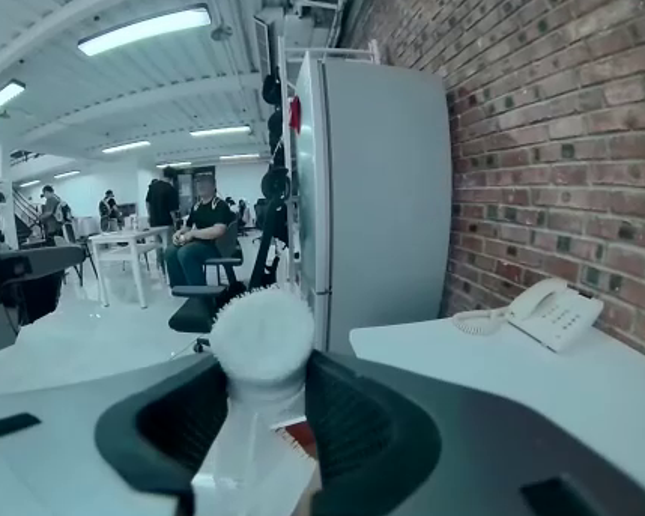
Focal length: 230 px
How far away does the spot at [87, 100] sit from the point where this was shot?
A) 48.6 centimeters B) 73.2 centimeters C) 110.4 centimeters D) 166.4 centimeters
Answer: D
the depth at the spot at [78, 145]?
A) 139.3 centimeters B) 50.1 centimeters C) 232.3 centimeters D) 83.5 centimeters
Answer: C
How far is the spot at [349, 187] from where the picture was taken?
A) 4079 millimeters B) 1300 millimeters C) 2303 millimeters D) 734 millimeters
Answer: D
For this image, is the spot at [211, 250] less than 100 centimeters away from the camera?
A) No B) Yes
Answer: A
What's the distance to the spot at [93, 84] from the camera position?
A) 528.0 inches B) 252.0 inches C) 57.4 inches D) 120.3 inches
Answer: C
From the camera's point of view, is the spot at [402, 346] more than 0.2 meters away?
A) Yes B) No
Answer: A
